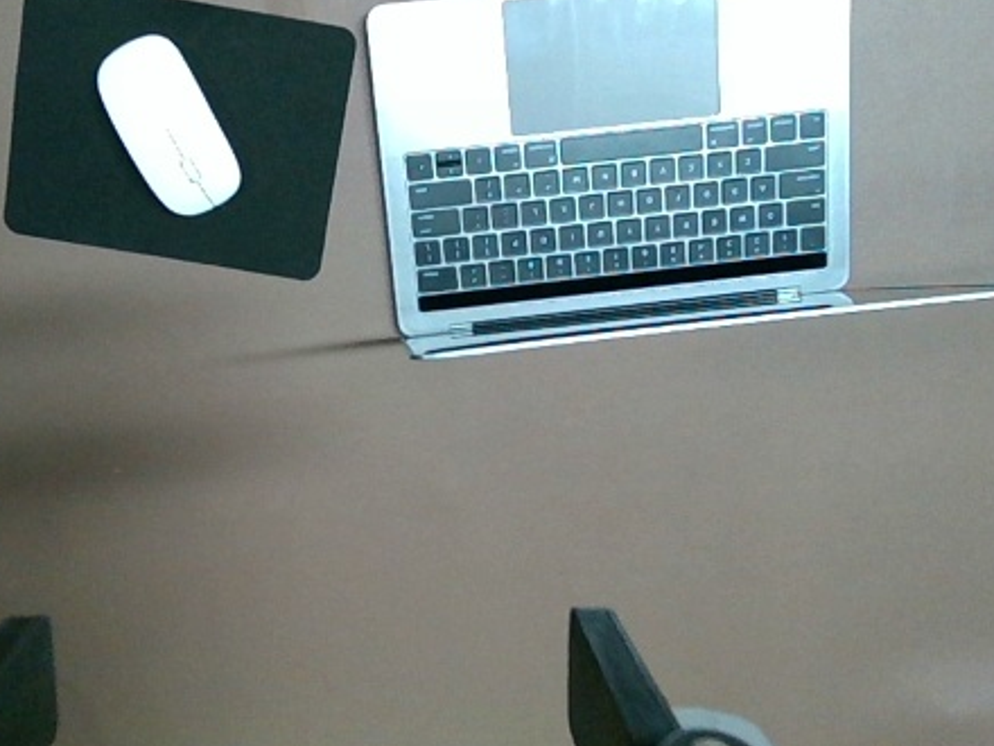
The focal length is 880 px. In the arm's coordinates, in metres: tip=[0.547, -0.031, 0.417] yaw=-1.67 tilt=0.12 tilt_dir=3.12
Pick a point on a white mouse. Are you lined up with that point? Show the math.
White mouse: pixel (161, 111)
Where the gripper would land: (348, 262)
Error right in the picture ≈ -0.110 m
Error up in the picture ≈ 0.099 m
Picture right, in the arm's axes = (cos(yaw), sin(yaw)) = (cos(-1.67), sin(-1.67)) = (-0.099, -0.995)
Picture up, in the arm's axes = (-sin(yaw), cos(yaw)) = (0.995, -0.099)
Move = error right × picture right + error up × picture up = -0.110 × (-0.099, -0.995) + 0.099 × (0.995, -0.099) = (0.109, 0.100) m
Target = tip + move = (0.547, -0.031) + (0.109, 0.100) = (0.656, 0.069) m
Distance to move = √(0.109² + 0.100²) = 0.148 m
Lined up (within 0.02 m)? 0.148 ≥ 0.02, so no
